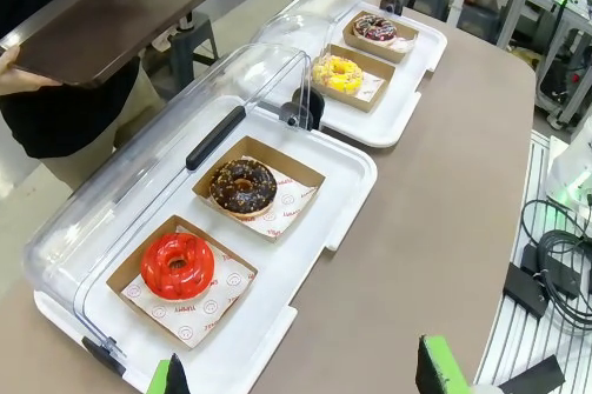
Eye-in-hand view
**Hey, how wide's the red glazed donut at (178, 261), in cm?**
approximately 8.9 centimeters

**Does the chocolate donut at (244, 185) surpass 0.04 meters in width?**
yes

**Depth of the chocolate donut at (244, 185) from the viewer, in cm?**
approximately 58.8 centimeters

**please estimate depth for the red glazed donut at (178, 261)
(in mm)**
approximately 519 millimeters

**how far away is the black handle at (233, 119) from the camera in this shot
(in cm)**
approximately 42.0 centimeters

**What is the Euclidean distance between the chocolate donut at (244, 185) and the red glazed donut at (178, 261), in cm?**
approximately 14.6 centimeters

